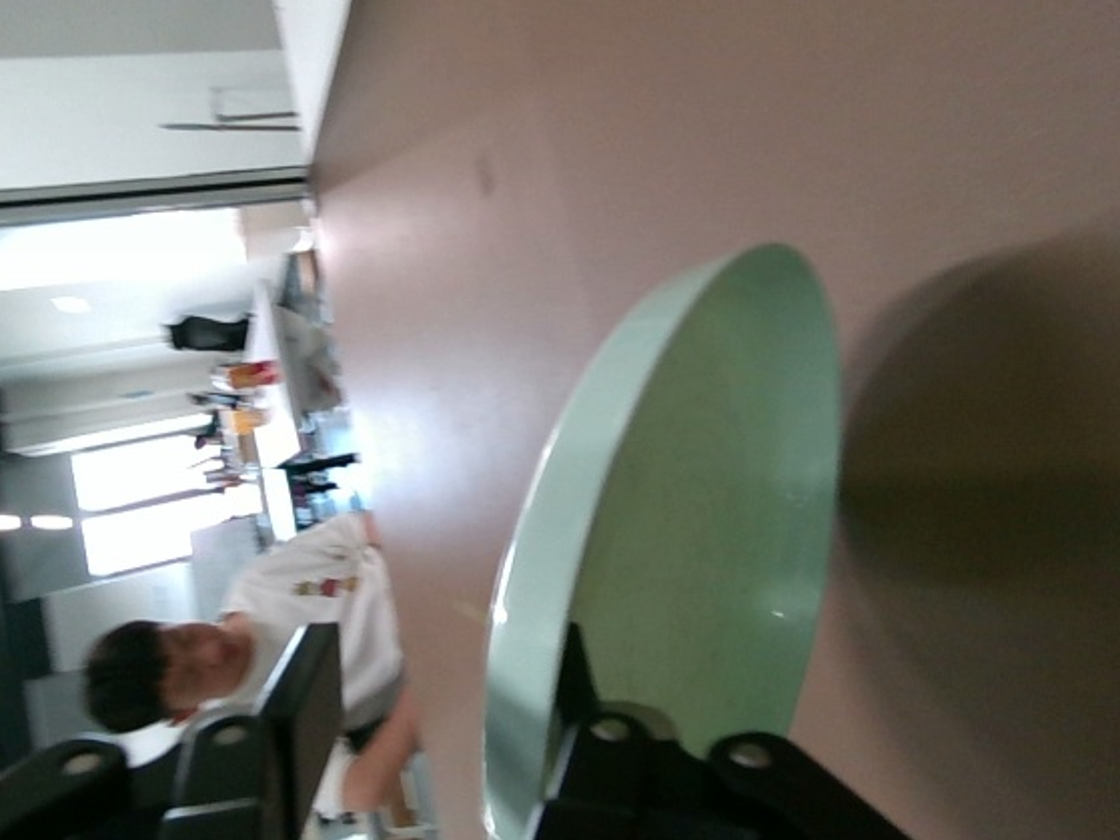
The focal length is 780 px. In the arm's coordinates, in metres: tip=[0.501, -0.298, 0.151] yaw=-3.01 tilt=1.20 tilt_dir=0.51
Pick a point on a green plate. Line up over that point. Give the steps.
Green plate: pixel (672, 532)
Going straight down, the gripper lands at: (947, 490)
Error right in the picture ≈ -0.024 m
Error up in the picture ≈ -0.005 m
Picture right, in the arm's axes = (cos(yaw), sin(yaw)) = (cos(-3.01), sin(-3.01)) = (-0.991, -0.131)
Picture up, in the arm's axes = (-sin(yaw), cos(yaw)) = (0.131, -0.991)
Move = error right × picture right + error up × picture up = -0.024 × (-0.991, -0.131) + (-0.005) × (0.131, -0.991) = (0.023, 0.008) m
Goal = tip + move = (0.501, -0.298) + (0.023, 0.008) = (0.524, -0.290) m
Length of the move = √(0.023² + 0.008²) = 0.024 m
Lined up to begin with (within 0.02 m)? 0.024 ≥ 0.02, so no
